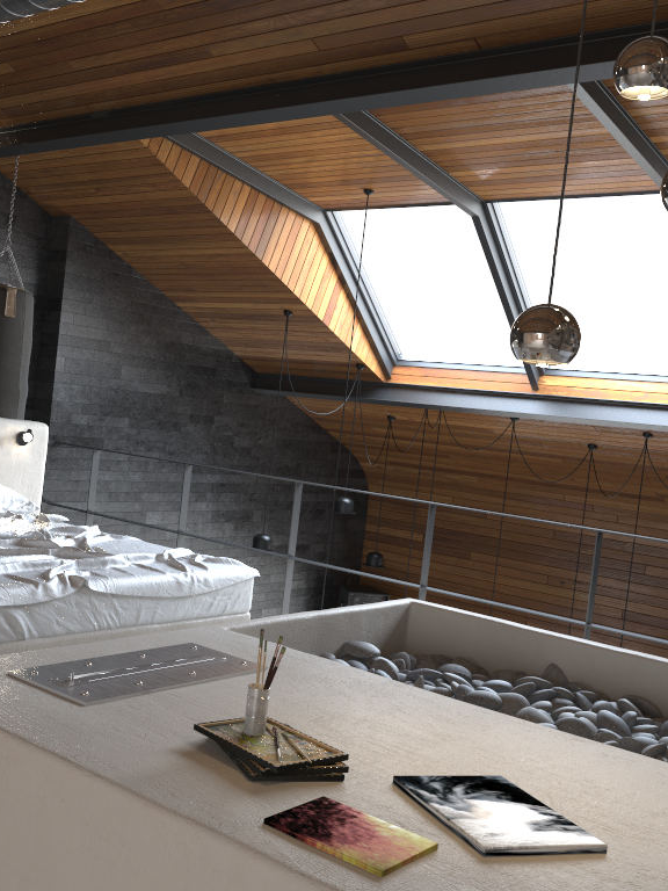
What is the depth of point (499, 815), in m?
2.02
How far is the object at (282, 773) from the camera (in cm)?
222.6
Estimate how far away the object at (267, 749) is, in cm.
222.6
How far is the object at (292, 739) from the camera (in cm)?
222.6
